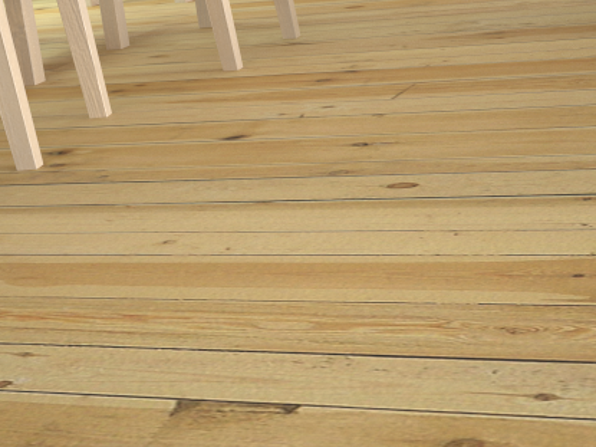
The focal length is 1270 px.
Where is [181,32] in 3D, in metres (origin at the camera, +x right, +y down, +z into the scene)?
(-0.28, -0.45, 3.02)

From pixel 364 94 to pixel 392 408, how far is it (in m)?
1.15

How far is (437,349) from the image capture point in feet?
3.50

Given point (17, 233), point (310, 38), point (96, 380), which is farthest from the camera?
point (310, 38)

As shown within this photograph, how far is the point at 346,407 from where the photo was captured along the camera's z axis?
3.24ft

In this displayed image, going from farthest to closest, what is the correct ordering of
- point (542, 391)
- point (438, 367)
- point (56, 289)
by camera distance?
1. point (56, 289)
2. point (438, 367)
3. point (542, 391)

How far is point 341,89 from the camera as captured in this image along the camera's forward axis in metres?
2.12

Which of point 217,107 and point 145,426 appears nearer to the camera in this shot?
point 145,426

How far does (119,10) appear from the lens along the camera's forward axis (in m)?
2.87

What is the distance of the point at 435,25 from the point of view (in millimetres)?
2636

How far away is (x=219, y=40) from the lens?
95.3 inches

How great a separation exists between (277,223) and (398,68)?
0.85m

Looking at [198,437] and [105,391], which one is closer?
[198,437]

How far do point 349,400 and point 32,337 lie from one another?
14.3 inches

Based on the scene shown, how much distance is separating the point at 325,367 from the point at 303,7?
219 centimetres

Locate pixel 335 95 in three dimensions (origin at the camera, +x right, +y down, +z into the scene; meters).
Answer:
(0.06, -0.21, 2.09)

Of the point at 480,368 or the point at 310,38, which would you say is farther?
the point at 310,38

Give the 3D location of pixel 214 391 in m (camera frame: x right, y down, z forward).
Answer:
(-0.07, 0.13, 1.05)

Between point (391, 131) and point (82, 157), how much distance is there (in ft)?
1.52

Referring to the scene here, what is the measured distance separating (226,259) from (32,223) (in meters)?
0.35

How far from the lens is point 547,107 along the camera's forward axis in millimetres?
1816

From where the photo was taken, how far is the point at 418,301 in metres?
1.17

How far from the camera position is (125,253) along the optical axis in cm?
143
